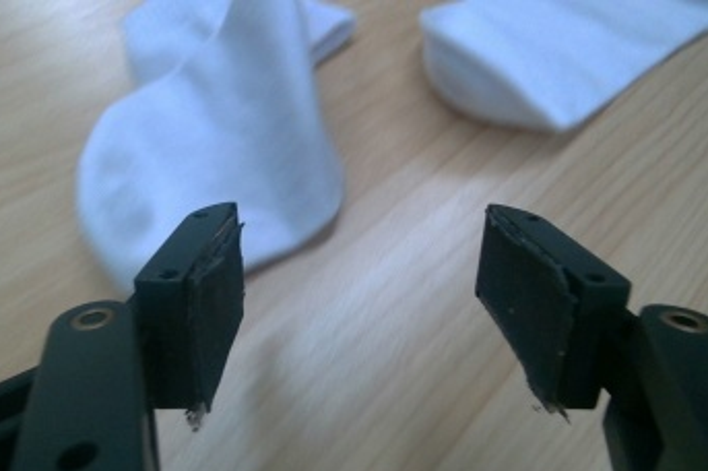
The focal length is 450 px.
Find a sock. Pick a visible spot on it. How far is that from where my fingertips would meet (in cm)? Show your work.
Where the fingertips would meet: pixel (352, 228), depth ≈ 10.8 cm
Sock: pixel (211, 139), depth ≈ 16.0 cm
Ahead = object depth - fingertip depth = 16.0 - 10.8 = 5.2 cm
Right of the fingertips ≈ -4.8 cm
Down from the fingertips ≈ -3.4 cm
Distance = √(ahead² + right² + down²) = √(5.2² + (-4.8)² + (-3.4)²) = 7.9 cm
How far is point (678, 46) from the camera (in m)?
0.20
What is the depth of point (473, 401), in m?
0.13
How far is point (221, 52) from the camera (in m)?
0.16
